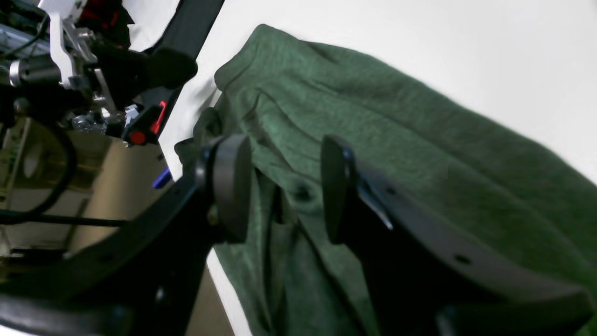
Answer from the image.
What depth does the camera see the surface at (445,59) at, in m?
Depth: 0.149 m.
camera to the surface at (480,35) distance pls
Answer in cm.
Around 13.8 cm.
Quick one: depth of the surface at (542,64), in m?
0.118 m from the camera.
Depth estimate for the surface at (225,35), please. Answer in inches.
Around 13.6 in.
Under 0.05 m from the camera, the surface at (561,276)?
nope
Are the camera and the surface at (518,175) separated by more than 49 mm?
yep
